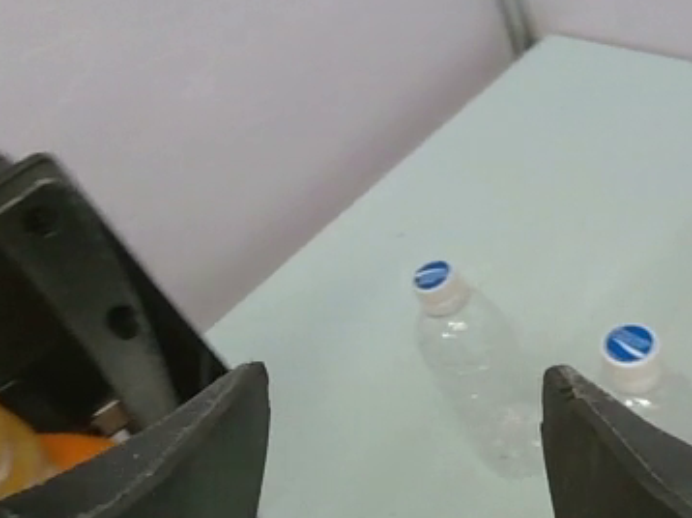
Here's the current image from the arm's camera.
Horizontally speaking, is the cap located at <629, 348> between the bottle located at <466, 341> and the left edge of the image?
no
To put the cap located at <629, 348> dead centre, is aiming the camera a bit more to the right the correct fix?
yes
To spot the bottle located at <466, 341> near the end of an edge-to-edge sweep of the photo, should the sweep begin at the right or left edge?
left
